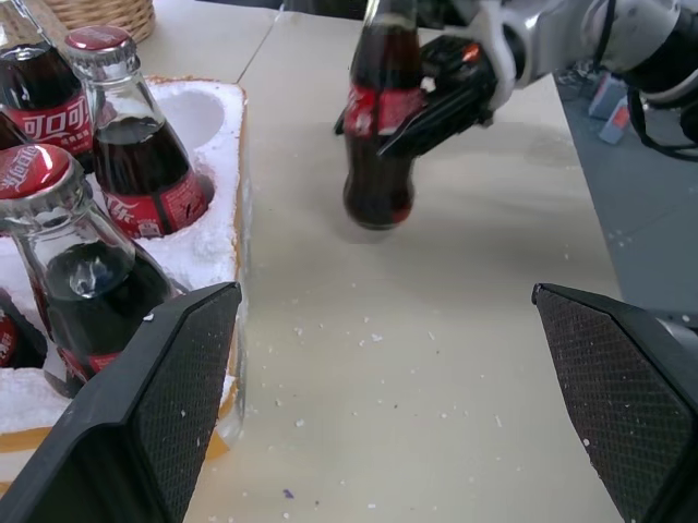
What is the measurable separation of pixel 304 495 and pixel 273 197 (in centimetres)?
23.5

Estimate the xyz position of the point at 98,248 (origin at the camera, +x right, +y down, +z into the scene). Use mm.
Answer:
(-85, -5, 145)

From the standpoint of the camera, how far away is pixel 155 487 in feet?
0.205

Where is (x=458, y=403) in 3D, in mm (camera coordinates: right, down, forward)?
(68, 88, 269)

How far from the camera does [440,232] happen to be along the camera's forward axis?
0.364 metres

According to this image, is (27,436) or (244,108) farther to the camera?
(244,108)

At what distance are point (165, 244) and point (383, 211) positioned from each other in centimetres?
15.6

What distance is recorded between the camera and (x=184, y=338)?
0.241 ft

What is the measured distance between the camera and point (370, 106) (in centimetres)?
26.2

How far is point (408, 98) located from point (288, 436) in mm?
216

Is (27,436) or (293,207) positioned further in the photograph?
(293,207)

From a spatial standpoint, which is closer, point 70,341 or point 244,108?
point 70,341

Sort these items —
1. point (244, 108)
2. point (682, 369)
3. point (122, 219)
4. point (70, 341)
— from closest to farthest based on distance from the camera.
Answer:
1. point (682, 369)
2. point (70, 341)
3. point (122, 219)
4. point (244, 108)

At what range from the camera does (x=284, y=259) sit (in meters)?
0.334

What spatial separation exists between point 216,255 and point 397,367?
139 millimetres

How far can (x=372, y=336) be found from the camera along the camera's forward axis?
29.6 centimetres

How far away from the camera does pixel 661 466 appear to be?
62 mm

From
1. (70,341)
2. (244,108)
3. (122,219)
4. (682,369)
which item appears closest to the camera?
(682,369)

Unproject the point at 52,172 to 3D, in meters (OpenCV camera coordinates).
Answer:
(-0.088, -0.027, 0.127)

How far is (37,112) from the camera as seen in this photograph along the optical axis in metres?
0.256

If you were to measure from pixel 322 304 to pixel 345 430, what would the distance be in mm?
91

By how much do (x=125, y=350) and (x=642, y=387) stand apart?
0.266ft

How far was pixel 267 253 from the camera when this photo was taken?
13.29 inches
